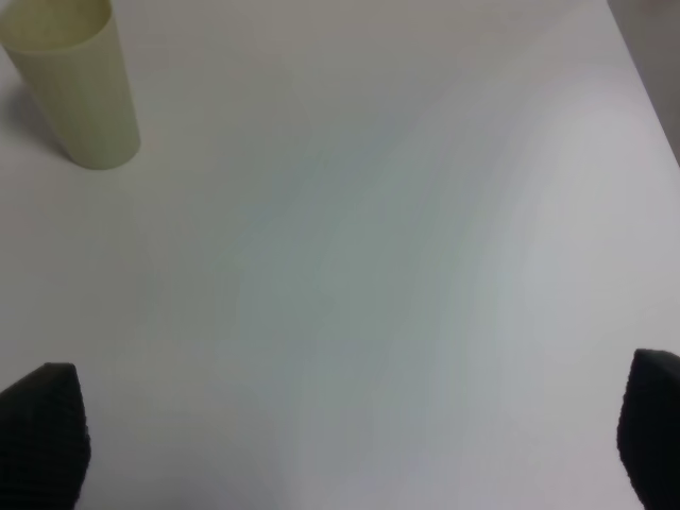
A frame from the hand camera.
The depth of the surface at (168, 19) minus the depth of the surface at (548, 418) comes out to 8.1 inches.
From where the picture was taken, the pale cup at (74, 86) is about 15.6 inches away.
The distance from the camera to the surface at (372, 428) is 14.6 inches.
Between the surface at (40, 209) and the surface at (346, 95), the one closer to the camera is the surface at (40, 209).
